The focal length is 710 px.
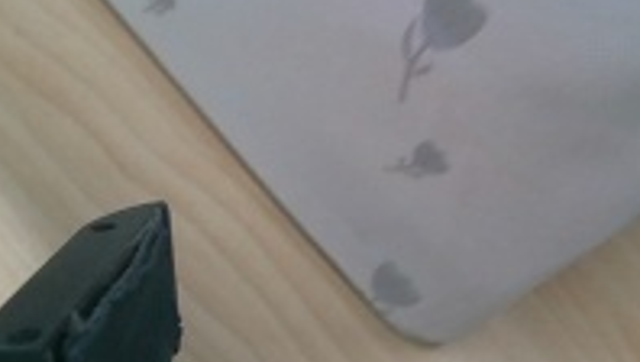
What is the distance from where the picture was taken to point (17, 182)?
236 mm

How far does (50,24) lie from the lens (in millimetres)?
271

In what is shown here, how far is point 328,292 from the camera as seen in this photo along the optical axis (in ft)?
0.839

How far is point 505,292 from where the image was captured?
8.33 inches

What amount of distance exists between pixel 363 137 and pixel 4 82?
0.131 metres

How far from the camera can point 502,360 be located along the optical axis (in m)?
0.267

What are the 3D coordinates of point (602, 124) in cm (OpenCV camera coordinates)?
(6.6, -1.3, 15.9)

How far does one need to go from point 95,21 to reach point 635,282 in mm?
257

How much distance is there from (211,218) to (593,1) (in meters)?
0.154

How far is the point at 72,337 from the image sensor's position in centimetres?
6.9

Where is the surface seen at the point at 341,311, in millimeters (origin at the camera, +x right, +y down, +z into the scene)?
(8, 47, 253)

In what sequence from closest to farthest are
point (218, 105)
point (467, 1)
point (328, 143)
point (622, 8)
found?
point (622, 8) → point (467, 1) → point (328, 143) → point (218, 105)

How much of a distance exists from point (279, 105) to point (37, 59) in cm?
9.5

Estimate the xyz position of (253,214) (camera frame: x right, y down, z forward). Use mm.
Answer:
(-24, 13, 261)

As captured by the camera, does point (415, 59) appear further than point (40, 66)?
No

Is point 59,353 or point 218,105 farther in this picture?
point 218,105

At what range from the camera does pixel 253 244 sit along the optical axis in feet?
0.838

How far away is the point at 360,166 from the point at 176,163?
76 mm

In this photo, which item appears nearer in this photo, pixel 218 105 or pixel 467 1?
pixel 467 1

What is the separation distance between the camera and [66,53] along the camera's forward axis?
0.878 feet

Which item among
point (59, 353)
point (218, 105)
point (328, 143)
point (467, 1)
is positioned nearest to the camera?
point (59, 353)

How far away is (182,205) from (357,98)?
8.2 centimetres

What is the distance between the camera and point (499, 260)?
20.3cm
